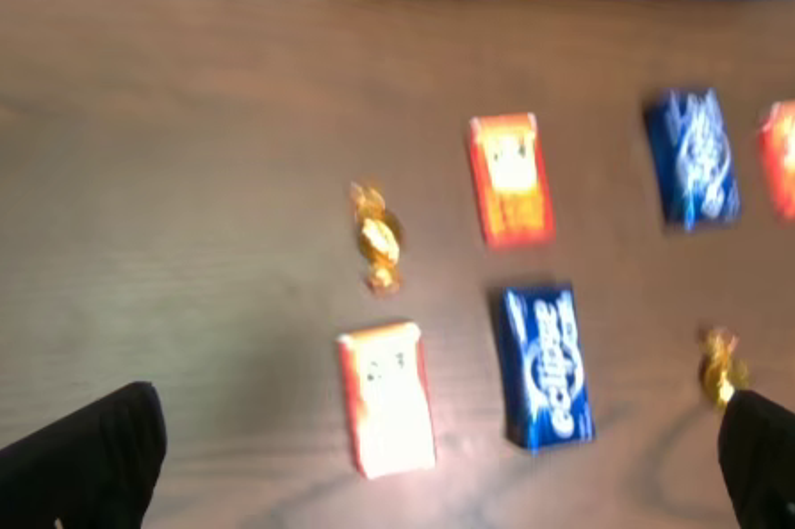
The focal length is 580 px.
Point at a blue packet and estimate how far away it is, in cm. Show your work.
Pixel: (688, 143)
Edges: (679, 91), (705, 221)
Size in the image = sqrt((705 - 679)^2 + (221 - 91)^2) = 133 px
True size ≈ 8.3 cm
Distance from the camera = focal length * true size / size in the image = 580 * 8.3 / 133 = 36.2 cm
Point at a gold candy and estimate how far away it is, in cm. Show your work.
Pixel: (377, 225)
Edges: (372, 188), (388, 292)
Size in the image = sqrt((388 - 372)^2 + (292 - 188)^2) = 105 px
True size ≈ 5.6 cm
Distance from the camera = focal length * true size / size in the image = 580 * 5.6 / 105 = 30.9 cm
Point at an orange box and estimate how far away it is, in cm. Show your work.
Pixel: (507, 157)
Edges: (500, 116), (521, 242)
Size in the image = sqrt((521 - 500)^2 + (242 - 116)^2) = 128 px
True size ≈ 7.5 cm
Distance from the camera = focal length * true size / size in the image = 580 * 7.5 / 128 = 34.0 cm
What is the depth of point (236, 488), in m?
0.261
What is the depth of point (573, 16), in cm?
36.7
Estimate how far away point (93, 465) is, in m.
0.083
